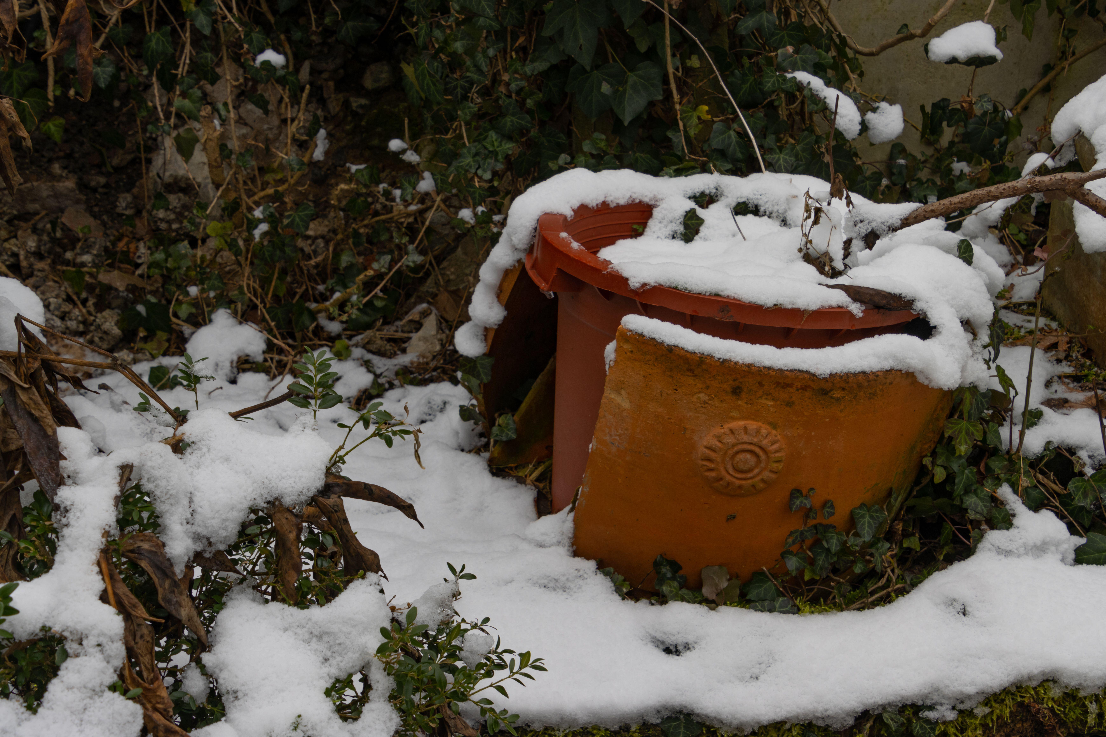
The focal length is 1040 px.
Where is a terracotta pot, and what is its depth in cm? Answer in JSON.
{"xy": [615, 299], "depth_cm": 97.6}
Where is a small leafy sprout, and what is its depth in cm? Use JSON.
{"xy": [378, 430], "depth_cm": 87.1}
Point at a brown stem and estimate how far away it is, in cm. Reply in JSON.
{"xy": [1029, 376], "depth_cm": 101.6}
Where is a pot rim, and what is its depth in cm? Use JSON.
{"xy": [598, 272], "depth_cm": 94.7}
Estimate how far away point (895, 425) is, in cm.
95.4
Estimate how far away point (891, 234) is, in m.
1.055
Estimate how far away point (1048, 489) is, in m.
1.058
